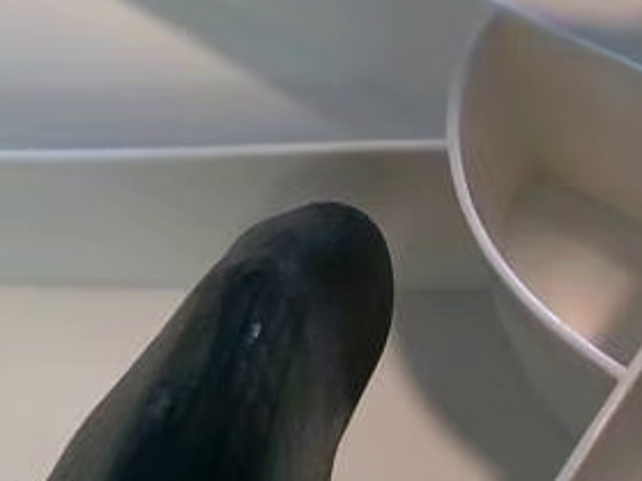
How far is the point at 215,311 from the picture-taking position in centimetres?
7.6

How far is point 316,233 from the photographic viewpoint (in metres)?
0.089

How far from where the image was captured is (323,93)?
148mm

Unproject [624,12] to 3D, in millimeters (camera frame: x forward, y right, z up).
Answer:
(140, 48, 36)

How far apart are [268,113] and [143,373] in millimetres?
86

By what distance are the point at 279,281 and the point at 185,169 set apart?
0.125 feet

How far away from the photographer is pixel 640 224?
4.20 inches

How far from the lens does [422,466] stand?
115mm

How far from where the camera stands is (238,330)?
7.4cm

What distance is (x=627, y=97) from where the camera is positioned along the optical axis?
0.332 ft

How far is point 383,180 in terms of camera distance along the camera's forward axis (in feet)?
0.352

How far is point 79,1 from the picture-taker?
18.3 centimetres

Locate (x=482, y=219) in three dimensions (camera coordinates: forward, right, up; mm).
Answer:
(101, 18, 2)

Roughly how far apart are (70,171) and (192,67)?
5.4 cm

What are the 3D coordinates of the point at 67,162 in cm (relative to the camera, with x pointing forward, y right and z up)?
(11.5, -2.9, 0.9)
